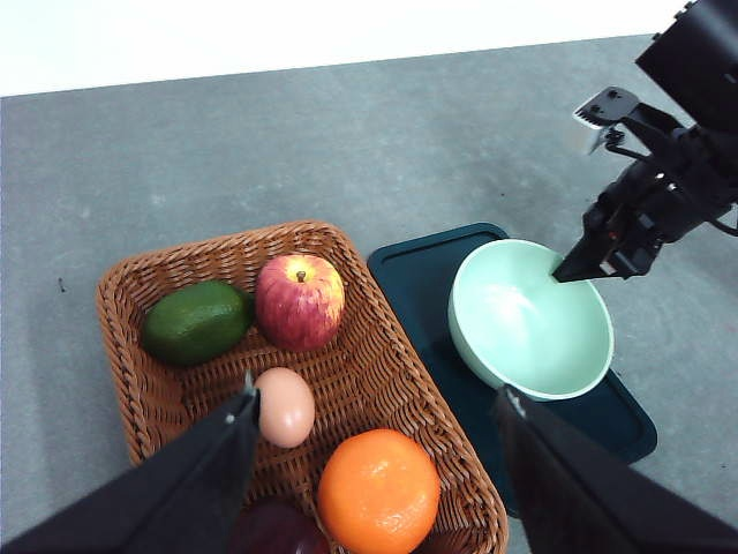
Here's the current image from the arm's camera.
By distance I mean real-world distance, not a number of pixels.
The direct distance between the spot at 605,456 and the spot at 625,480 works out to 0.008 m.
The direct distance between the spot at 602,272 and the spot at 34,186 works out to 0.534 m.
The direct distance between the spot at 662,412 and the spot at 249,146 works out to 0.506 m.
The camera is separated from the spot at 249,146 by 0.607 m.
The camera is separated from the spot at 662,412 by 0.471 m.
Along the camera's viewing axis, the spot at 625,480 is 0.084 m out.
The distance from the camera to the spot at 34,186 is 0.516 m.
